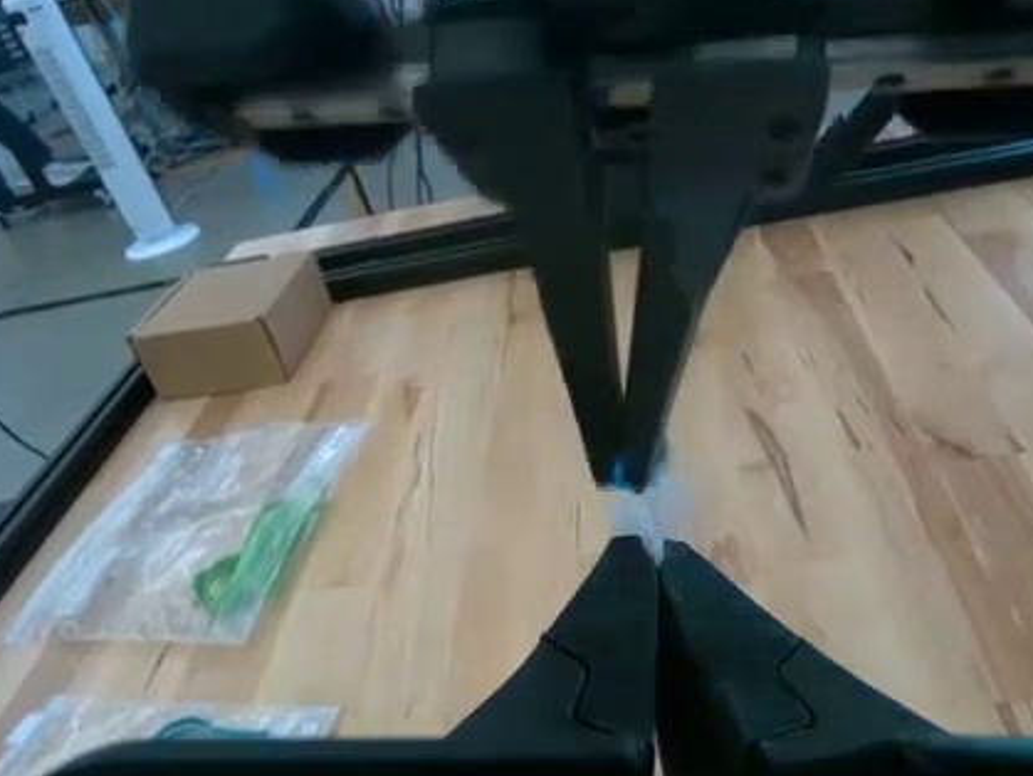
<question>What does the cardboard box at (221, 342) measure across?
1: 3.9in
2: 5.5in
3: 7.8in
4: 2.7in</question>
<answer>2</answer>
<question>depth from camera for the cardboard box at (221, 342)
1: 72.3in
2: 32.3in
3: 21.6in
4: 48.3in</question>
<answer>3</answer>
